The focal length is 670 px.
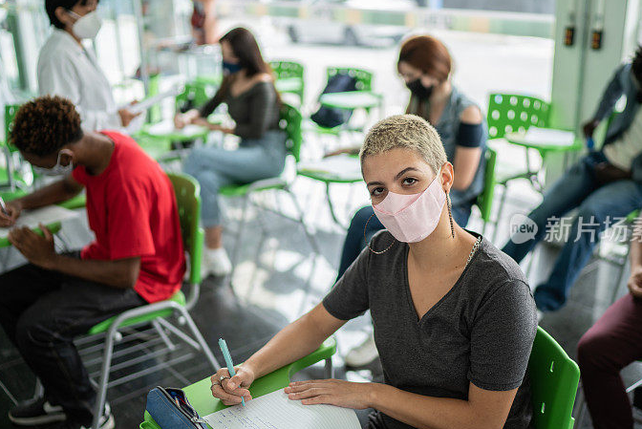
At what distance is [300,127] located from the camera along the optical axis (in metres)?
3.92

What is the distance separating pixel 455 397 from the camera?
4.79 ft

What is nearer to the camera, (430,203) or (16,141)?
(430,203)

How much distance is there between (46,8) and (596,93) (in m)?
3.15

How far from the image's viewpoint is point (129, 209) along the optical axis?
2297 mm

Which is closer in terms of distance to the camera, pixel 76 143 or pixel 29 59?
pixel 76 143

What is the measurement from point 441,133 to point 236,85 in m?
1.63

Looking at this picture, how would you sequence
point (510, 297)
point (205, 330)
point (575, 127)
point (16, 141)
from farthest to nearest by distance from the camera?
point (575, 127)
point (205, 330)
point (16, 141)
point (510, 297)

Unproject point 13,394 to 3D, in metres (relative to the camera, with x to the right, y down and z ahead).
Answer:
(-1.29, 0.76, 2.85)

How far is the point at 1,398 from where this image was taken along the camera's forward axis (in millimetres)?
2823

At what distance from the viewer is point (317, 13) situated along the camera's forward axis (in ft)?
20.3

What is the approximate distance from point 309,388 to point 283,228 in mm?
3150

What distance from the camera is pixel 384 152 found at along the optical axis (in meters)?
1.43

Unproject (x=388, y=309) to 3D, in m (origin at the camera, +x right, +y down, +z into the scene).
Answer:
(0.16, 0.22, 1.55)

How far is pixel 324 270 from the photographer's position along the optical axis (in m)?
3.94

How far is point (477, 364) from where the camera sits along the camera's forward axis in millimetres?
1369

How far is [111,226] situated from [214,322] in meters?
1.16

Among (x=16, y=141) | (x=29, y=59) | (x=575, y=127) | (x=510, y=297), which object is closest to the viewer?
(x=510, y=297)

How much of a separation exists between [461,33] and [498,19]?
1.18 feet

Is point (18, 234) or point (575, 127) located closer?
point (18, 234)

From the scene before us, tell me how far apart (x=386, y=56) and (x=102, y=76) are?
11.1 feet

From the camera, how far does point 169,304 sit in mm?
2416

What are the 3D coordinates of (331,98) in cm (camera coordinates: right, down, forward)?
(8, -83, 483)
